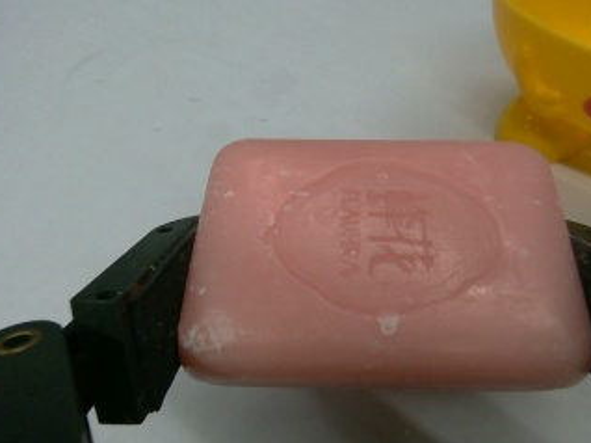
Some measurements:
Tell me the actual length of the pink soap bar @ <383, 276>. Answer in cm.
Somewhere around 7.1 centimetres.
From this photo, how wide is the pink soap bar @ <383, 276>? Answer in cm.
I'd put it at 4.8 centimetres.
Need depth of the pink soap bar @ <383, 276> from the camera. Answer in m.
The camera is 0.072 metres from the pink soap bar @ <383, 276>.
